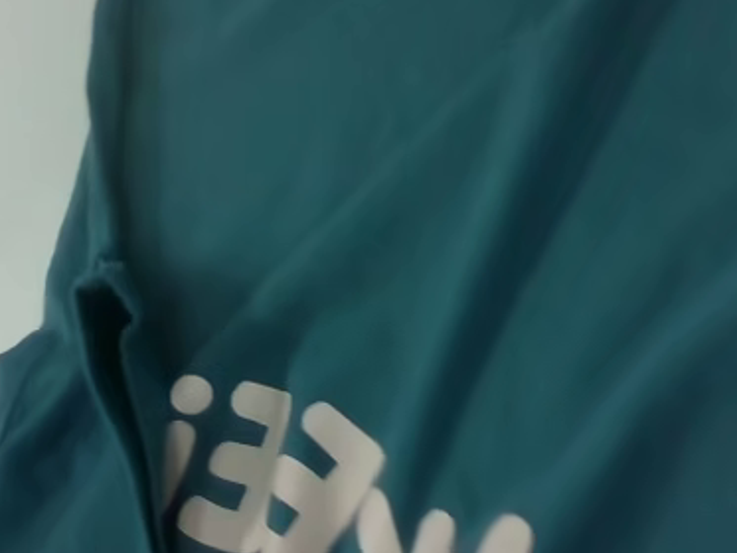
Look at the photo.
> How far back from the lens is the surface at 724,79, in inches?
14
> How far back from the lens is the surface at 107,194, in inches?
19
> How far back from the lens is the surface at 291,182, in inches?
17
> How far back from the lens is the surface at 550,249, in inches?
14
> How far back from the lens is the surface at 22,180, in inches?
21
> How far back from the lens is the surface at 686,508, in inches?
12
